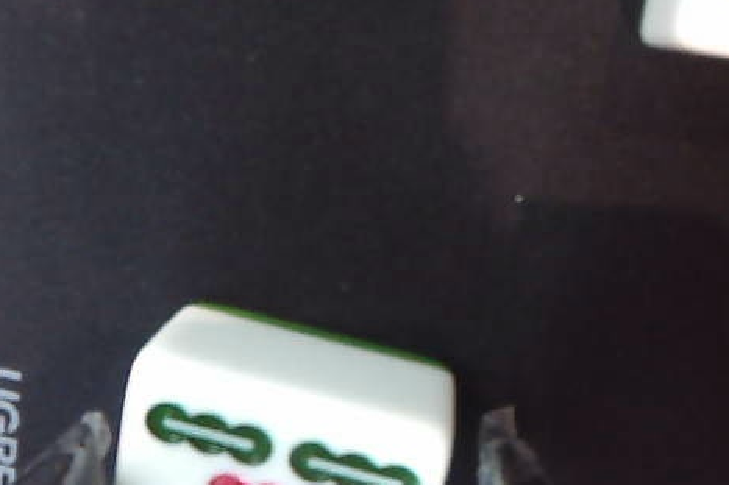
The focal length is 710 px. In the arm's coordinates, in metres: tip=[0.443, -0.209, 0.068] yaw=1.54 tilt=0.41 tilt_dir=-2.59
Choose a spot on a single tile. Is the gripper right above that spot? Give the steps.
Single tile: pixel (288, 442)
Spot straight below the gripper: (285, 455)
Offset right in the picture ≈ 0.001 m
Offset up in the picture ≈ 0.003 m
Picture right, in the arm's axes = (cos(yaw), sin(yaw)) = (cos(1.54), sin(1.54)) = (0.031, 1.000)
Picture up, in the arm's axes = (-sin(yaw), cos(yaw)) = (-1.000, 0.031)
Move = offset right * picture right + offset up * picture up = 0.001 * (0.031, 1.000) + 0.003 * (-1.000, 0.031) = (-0.003, 0.001) m
Goal = tip + move = (0.443, -0.209) + (-0.003, 0.001) = (0.440, -0.208) m
Length of the move = sqrt((-0.003)^2 + 0.001^2) = 0.003 m
Lined up (within 0.02 m)? 0.003 < 0.02, so yes
